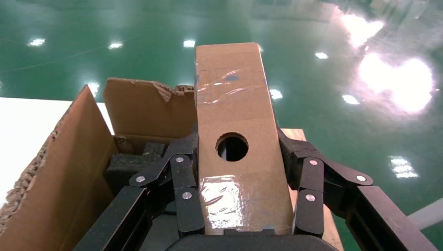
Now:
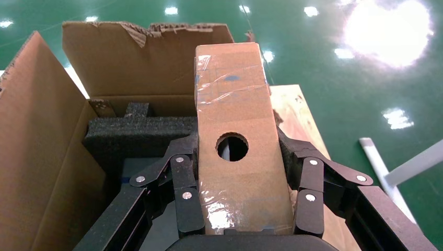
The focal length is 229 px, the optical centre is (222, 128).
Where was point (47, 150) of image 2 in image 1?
[78, 181]
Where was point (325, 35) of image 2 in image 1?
[331, 84]
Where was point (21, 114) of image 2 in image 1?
[65, 151]
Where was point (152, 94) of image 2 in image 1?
[169, 137]
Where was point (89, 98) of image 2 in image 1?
[114, 134]
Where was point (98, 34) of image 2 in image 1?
[134, 89]
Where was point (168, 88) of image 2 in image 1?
[183, 134]
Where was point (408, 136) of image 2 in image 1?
[409, 190]
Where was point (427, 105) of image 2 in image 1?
[428, 161]
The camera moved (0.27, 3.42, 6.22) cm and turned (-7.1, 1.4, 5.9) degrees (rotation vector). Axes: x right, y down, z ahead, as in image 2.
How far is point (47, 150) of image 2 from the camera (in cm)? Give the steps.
In image 1: (78, 181)
Lens distortion: small
Without the rotation = (78, 181) rotated by (7.1, -1.4, -5.9) degrees = (79, 167)
Shift in x = 79 - 47 = 32 px
Pixels from centre = 79 - 222 = -143 px
Depth = (focal length * move right - pixels from centre * move ahead) / shift = (229 * 0.27 - (-143) * 6.22) / 32 = (61.83 - (-889.46)) / 32 = 951.29 / 32 = 29.7 cm
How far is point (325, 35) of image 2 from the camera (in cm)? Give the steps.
In image 1: (331, 84)
Lens distortion: small
Without the rotation = (331, 84) rotated by (7.1, -1.4, -5.9) degrees = (321, 43)
Shift in y = 43 - 35 = 8 px, too small to triangulate
Depth by eye: about 156.8 cm
